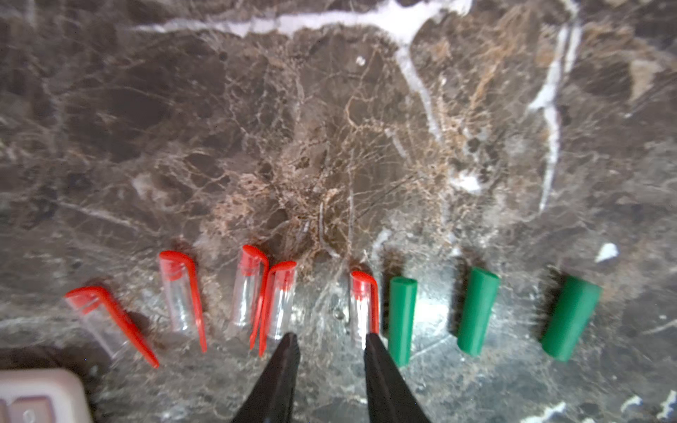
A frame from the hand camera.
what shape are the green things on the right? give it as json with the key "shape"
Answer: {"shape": "cylinder"}
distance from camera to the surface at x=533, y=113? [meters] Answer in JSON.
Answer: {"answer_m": 0.101}
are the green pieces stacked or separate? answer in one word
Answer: separate
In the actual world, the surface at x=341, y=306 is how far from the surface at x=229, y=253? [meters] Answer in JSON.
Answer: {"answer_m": 0.060}
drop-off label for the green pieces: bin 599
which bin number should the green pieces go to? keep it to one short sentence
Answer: the green pieces should go to bin 599.
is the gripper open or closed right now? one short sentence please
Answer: the gripper is open, with a gap between its two black fingers.
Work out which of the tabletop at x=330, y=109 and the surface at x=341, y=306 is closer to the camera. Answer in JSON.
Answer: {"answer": "tabletop at x=330, y=109"}
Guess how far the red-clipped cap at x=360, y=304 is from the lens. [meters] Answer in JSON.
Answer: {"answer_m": 0.118}
